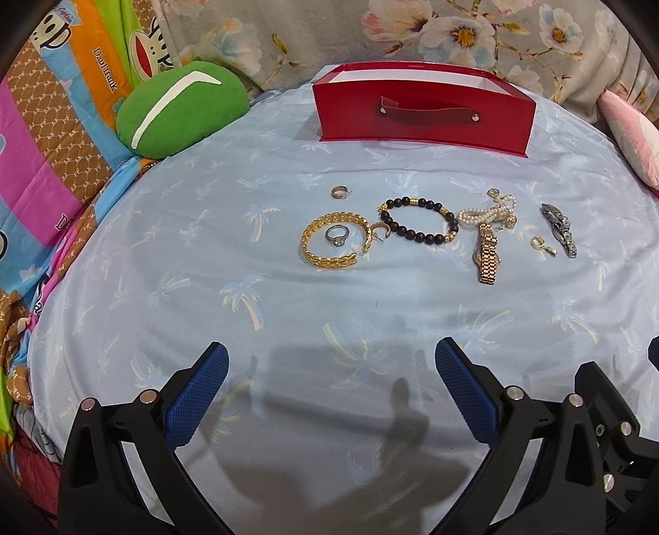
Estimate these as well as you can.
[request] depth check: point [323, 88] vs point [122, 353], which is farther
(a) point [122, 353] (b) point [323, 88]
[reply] (b) point [323, 88]
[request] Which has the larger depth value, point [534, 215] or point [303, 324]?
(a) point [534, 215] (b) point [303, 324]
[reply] (a) point [534, 215]
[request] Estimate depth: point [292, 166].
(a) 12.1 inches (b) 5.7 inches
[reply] (a) 12.1 inches
